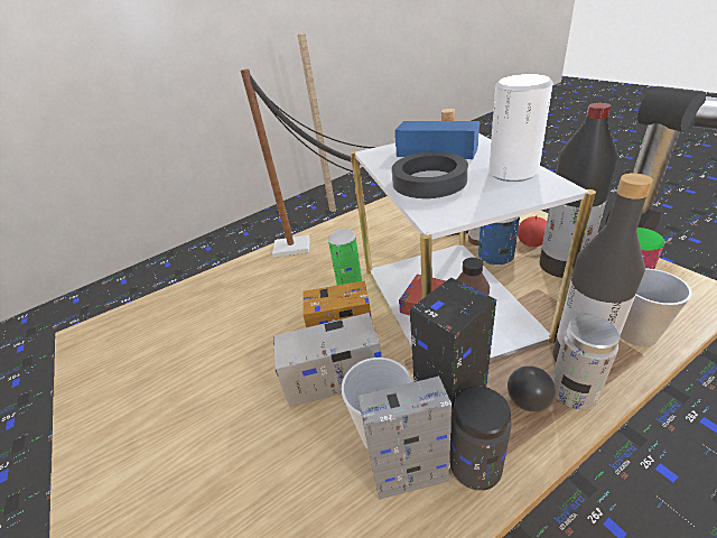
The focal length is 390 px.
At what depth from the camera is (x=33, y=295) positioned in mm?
2245

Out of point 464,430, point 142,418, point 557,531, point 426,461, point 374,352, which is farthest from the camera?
point 557,531

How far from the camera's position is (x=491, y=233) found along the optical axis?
2.577 feet

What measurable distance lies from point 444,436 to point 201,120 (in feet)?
8.194

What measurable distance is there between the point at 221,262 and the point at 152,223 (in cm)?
52.5

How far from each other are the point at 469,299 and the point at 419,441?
0.164 meters

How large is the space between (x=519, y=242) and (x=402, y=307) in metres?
0.346

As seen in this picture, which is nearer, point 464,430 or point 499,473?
point 464,430

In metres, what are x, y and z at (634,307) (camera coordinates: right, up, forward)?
(0.410, -0.057, 0.586)

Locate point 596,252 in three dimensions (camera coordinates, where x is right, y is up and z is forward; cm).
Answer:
(29.5, 2.0, 48.8)

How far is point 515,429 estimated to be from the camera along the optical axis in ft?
1.764

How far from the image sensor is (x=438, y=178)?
51.9 centimetres

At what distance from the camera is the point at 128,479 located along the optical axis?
0.549m

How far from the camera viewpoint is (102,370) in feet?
2.369

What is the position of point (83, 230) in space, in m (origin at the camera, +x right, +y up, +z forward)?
(-1.580, 0.222, 2.267)

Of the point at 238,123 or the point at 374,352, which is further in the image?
the point at 238,123

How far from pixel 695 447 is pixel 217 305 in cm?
148.2

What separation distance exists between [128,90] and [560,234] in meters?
2.318

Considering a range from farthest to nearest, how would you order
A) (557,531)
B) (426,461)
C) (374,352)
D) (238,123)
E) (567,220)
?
(238,123) → (557,531) → (567,220) → (374,352) → (426,461)

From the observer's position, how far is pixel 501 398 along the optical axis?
0.436 meters

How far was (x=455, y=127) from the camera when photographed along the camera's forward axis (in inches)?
24.07

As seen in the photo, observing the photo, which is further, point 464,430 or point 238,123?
point 238,123

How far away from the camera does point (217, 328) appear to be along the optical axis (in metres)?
0.774
